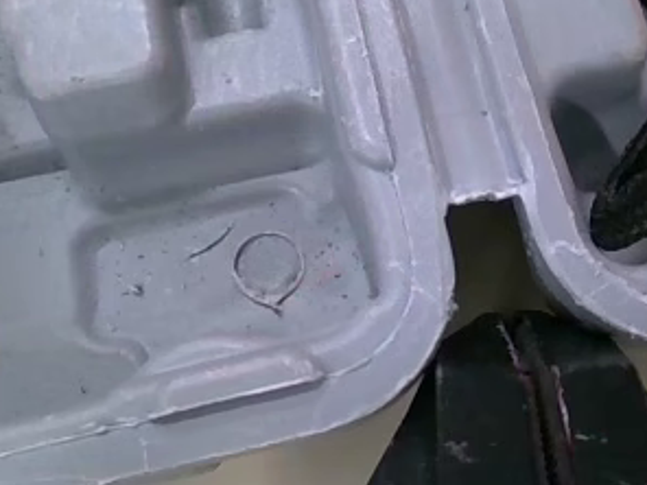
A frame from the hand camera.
Along the camera's viewing axis, the tool case at <130, 29> is 10.0 cm out.
By my estimate, the spot at <219, 282> is 10.2 cm from the camera.
The distance from the camera to the spot at <75, 394> is 9.9 cm.
The actual distance between the spot at <75, 394> and the tool case at <130, 29> is close to 4.1 cm.
